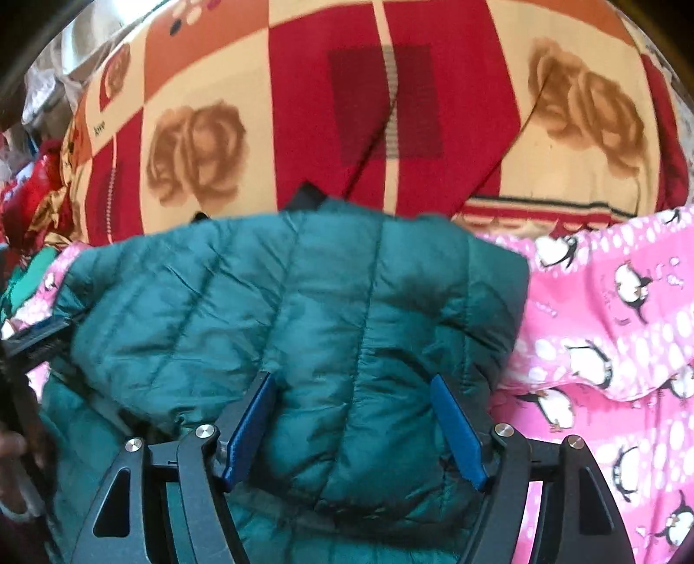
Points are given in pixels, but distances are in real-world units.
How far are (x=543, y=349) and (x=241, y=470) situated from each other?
19.7 centimetres

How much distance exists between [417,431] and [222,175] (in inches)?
12.54

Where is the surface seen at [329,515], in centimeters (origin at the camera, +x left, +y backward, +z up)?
(0.9, -8.9, -8.9)

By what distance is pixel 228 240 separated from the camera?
163 millimetres

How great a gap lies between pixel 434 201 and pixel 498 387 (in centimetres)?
17.1

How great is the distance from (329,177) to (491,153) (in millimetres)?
162

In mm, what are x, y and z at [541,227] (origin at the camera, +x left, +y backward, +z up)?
(-189, -205, 78)

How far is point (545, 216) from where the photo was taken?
0.664 ft

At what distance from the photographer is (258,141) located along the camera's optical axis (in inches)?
9.46

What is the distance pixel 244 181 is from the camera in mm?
261

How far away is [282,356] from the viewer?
11.9cm

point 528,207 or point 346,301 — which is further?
point 528,207

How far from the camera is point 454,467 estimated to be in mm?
89

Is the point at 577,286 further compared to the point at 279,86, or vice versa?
the point at 279,86

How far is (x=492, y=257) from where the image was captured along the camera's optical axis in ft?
0.45

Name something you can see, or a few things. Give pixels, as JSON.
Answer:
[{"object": "pink quilt", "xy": [607, 347]}]

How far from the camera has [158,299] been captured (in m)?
0.13

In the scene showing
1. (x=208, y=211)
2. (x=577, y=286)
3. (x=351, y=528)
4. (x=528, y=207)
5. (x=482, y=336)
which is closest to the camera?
(x=351, y=528)
